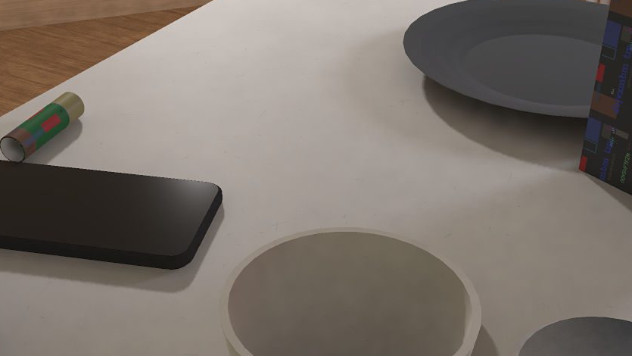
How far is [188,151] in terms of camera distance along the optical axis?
21.60 inches

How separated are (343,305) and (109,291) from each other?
14.2 cm

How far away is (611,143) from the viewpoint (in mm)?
508

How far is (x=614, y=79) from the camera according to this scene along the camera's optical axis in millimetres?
493

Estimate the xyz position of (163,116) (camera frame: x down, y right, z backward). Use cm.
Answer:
(-4.1, -10.1, -58.9)

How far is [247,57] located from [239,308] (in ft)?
1.271

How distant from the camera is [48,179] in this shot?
50.3cm

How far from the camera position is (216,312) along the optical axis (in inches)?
16.47

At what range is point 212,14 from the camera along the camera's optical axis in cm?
74.7

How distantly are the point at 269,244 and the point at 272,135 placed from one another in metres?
0.248

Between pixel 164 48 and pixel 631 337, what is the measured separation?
443 mm

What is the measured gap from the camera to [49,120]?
21.64 inches

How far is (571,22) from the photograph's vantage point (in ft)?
2.331

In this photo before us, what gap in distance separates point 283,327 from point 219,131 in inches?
10.04

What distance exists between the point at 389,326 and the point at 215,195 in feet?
0.582

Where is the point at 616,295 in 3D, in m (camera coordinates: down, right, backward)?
(0.057, 0.146, -0.432)

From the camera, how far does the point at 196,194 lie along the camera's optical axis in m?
0.492

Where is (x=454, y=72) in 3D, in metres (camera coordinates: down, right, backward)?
(-0.075, 0.098, -0.629)
